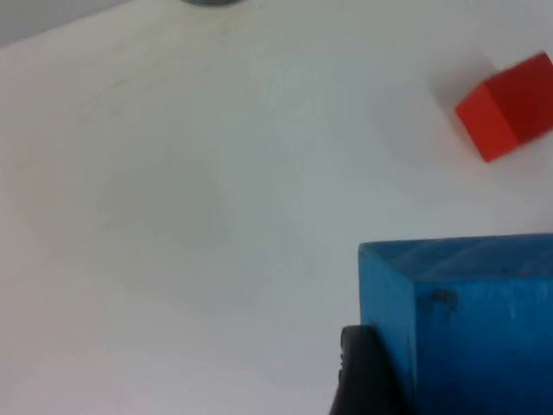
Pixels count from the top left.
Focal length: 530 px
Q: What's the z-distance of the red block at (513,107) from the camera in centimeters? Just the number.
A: 33.0
